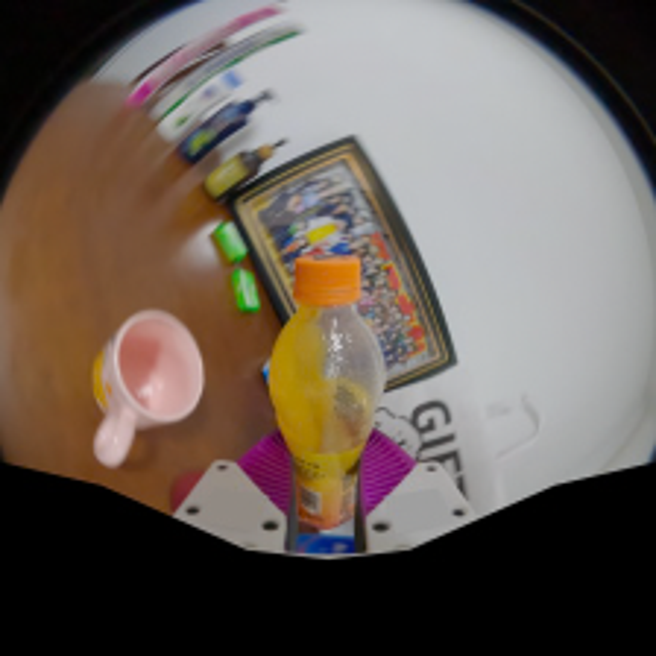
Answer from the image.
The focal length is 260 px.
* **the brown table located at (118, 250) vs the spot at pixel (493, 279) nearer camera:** the brown table located at (118, 250)
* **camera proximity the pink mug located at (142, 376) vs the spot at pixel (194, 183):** the pink mug located at (142, 376)
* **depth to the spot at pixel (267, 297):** 59.4 cm
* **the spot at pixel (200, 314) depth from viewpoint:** 36.6 cm
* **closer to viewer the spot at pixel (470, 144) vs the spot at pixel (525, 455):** the spot at pixel (470, 144)
